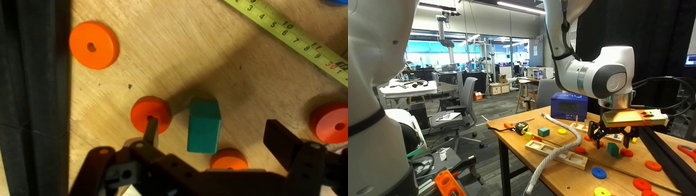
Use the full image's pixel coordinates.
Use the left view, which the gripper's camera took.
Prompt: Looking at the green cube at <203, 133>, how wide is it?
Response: 0.02 metres

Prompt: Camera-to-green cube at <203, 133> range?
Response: 0.15 metres

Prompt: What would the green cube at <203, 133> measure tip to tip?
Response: 0.04 metres

